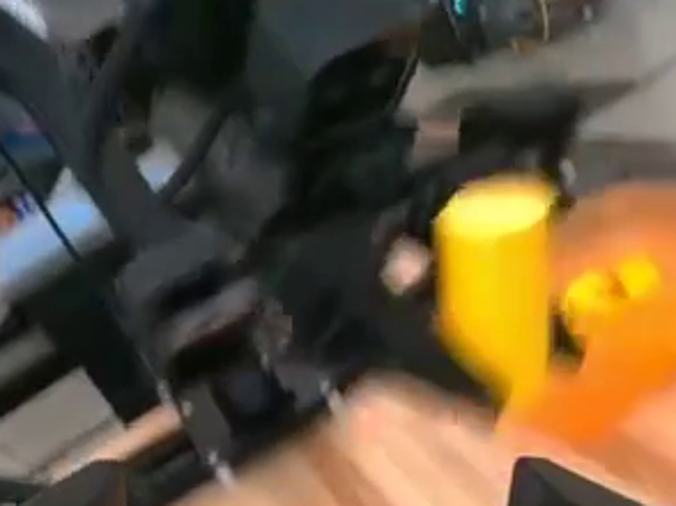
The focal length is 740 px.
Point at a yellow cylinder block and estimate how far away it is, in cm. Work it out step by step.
Position in the image: (495, 215)
Edges: (438, 287), (548, 290)
Size in pixels = √((548 − 438)² + (290 − 287)²) = 110 px
True size ≈ 3.4 cm
Distance = focal length × true size ÷ size in pixels = 740 × 3.4 ÷ 110 = 22.9 cm
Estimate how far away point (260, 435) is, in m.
0.610
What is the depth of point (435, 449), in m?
0.510
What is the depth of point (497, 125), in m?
0.273
